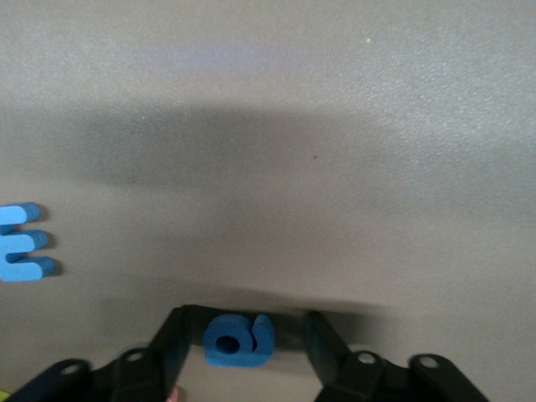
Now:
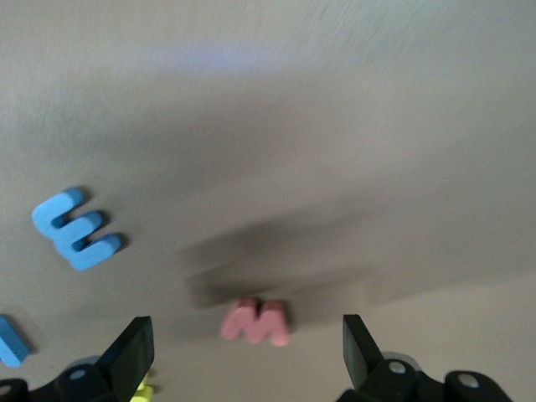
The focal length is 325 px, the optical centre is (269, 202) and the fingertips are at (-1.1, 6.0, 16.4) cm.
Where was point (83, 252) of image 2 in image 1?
[14, 265]
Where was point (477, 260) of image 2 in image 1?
out of view
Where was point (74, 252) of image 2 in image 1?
[6, 262]
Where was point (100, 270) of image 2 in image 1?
[23, 289]
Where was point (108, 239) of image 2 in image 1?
[43, 262]
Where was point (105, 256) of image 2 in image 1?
[34, 277]
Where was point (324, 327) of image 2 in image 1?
out of view
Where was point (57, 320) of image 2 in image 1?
out of view
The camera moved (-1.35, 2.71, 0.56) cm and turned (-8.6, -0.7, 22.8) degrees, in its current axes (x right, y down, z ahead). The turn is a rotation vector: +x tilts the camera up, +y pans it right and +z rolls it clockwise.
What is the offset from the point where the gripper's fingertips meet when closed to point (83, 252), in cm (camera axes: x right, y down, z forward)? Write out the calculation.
Match in image 1: (14, 265)
Lens distortion: small
Corrected for the turn = (14, 265) rotated by (8.6, 0.7, -22.8) degrees = (63, 304)
Parallax in y = 304 − 252 = 52 px
Pixels from centre = 304 − 202 = 102 px
Depth = (focal length × move down − pixels from centre × move ahead) / parallax = (325 × 2.71 − 102 × 0.56) / 52 = (880.75 − 57.12) / 52 = 823.63 / 52 = 15.8 cm
Right of the camera ≈ -9.2 cm
Down from the camera ≈ 2.5 cm
From the fingertips = (right, down, depth) − fingertips = (-9.2, 2.5, 15.8) − (-1.1, 6.0, 16.4) = (-8.1, -3.5, -0.6) cm
Is that point where the fingertips would close? no
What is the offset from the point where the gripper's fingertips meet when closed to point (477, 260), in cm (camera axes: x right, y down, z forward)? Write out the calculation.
Match in image 1: out of view, so can't triangulate
Depth ≈ 16.2 cm
Right of the camera = (x − centre x) × depth / focal length = (477 − 269) × 16.2 / 325 = 10.4 cm
Down from the camera = (y − centre y) × depth / focal length = (260 − 202) × 16.2 / 325 = 2.9 cm
From the fingertips = (right, down, depth) − fingertips = (10.4, 2.9, 16.2) − (-1.1, 6.0, 16.4) = (11.5, -3.1, -0.2) cm
Is that point where the fingertips would close? no
